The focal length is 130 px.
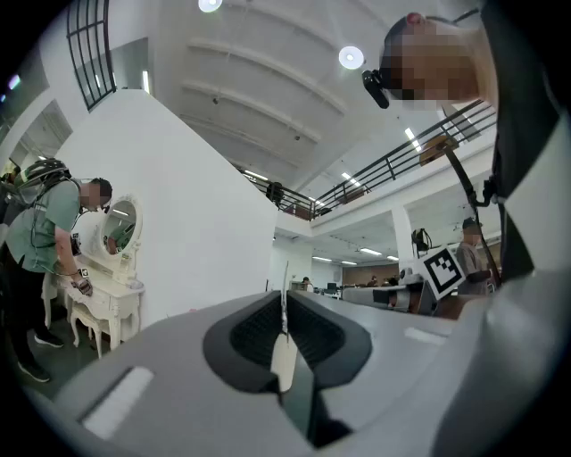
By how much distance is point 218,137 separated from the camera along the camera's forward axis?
4816mm

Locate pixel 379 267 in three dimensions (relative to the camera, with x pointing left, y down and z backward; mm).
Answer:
(-4397, 1802, -5380)

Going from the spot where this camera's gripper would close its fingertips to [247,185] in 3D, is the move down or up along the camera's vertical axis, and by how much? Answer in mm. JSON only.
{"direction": "up", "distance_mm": 619}

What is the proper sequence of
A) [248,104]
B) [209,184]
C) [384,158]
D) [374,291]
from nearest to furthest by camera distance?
[374,291] → [209,184] → [384,158] → [248,104]

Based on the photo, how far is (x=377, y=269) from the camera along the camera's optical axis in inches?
212.44

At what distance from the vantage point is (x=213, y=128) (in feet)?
14.287

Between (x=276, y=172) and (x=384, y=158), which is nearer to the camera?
(x=384, y=158)

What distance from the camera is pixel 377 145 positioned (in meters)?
4.207

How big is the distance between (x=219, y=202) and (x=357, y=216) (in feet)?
8.311

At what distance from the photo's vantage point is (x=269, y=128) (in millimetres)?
4507

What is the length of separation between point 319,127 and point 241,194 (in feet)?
15.327

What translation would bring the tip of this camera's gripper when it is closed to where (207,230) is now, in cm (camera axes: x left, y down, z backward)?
(81.9, -3.1, -119.2)

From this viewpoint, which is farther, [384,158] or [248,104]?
[248,104]

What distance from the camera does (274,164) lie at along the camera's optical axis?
237.89 inches

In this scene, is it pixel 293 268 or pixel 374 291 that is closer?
pixel 374 291

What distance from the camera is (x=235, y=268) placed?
4.408ft

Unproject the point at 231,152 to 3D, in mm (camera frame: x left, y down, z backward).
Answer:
(2476, -3562, -5551)

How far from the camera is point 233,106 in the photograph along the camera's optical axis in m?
3.734

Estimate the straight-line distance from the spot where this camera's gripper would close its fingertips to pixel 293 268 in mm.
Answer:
4828

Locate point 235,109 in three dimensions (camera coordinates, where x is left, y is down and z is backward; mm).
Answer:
(1791, -4390, -3835)

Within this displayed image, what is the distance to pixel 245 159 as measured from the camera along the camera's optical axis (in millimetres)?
5884

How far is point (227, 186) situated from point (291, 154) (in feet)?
16.026

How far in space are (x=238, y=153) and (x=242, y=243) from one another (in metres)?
5.777

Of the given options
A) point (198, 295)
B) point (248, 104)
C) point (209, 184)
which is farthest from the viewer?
point (248, 104)

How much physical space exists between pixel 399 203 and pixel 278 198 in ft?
9.594

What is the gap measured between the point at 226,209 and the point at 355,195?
2.844 m

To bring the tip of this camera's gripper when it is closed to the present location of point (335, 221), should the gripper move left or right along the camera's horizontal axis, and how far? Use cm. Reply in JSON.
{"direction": "right", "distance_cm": 121.0}
